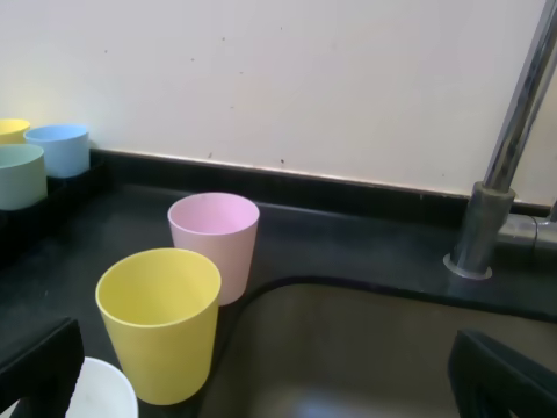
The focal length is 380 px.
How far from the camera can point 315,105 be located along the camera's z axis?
457 millimetres

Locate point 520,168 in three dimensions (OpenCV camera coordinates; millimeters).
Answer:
(281, -47, 447)

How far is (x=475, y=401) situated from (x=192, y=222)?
0.959 ft

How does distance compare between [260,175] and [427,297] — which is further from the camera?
[260,175]

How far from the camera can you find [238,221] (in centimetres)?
35.4

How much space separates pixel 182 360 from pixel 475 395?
180 millimetres

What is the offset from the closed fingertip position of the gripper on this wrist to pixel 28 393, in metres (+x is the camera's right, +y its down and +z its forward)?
(-0.048, 0.006, -0.025)

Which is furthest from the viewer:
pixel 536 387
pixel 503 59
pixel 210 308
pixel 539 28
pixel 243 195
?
pixel 243 195

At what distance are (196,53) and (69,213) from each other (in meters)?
0.245

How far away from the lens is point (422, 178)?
1.546ft

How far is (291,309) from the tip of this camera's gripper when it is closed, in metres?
0.246

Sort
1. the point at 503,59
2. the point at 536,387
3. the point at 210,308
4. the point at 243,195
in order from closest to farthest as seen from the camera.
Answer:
the point at 536,387
the point at 210,308
the point at 503,59
the point at 243,195

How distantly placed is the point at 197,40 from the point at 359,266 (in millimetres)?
319

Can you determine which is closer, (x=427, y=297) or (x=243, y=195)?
(x=427, y=297)

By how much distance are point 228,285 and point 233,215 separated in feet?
0.220

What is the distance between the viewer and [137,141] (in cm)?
52.0

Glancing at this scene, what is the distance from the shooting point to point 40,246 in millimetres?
394

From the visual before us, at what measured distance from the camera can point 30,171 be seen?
39.1 centimetres

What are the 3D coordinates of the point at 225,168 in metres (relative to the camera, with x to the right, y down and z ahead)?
(-0.069, -0.052, 0.494)

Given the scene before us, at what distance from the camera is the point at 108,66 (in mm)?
481

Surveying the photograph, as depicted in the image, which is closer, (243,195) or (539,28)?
(539,28)

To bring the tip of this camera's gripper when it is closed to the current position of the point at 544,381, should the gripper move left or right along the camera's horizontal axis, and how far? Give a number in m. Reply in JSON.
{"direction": "right", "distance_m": 0.048}

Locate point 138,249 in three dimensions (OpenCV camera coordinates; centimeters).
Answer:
(-14.9, 4.3, 39.9)

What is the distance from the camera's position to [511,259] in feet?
1.348

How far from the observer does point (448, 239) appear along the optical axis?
0.442 meters

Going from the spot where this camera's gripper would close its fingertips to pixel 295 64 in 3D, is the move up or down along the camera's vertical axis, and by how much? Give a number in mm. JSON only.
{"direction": "up", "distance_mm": 198}

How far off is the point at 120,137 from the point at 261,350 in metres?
0.370
